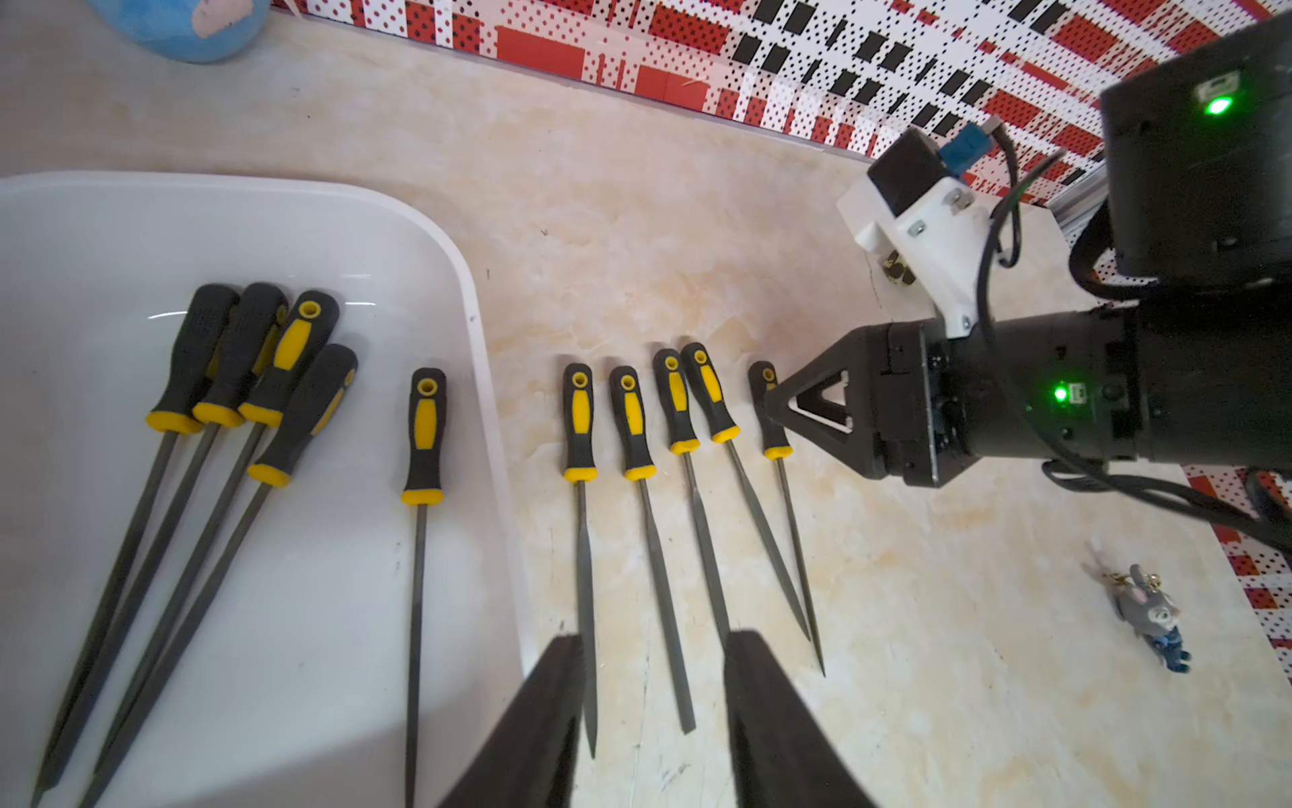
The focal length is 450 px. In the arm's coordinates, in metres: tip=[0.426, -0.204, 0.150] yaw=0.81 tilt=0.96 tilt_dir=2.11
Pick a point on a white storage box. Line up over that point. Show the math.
White storage box: pixel (140, 223)
Where the gripper would land: (548, 642)
Offset right in the image ≈ -0.173 m
Offset up in the image ≈ 0.134 m
Image right, in the arm's axes = (cos(yaw), sin(yaw)) = (cos(0.81), sin(0.81)) = (0.689, 0.724)
Image up, in the arm's axes = (-sin(yaw), cos(yaw)) = (-0.724, 0.689)
Move = offset right × image right + offset up × image up = -0.173 × (0.689, 0.724) + 0.134 × (-0.724, 0.689) = (-0.216, -0.033) m
Target = tip + move = (0.426, -0.204) + (-0.216, -0.033) = (0.210, -0.237) m
Length of the move = √((-0.216)² + (-0.033)²) = 0.219 m
Lined up to begin with (within 0.02 m)? 0.219 ≥ 0.02, so no
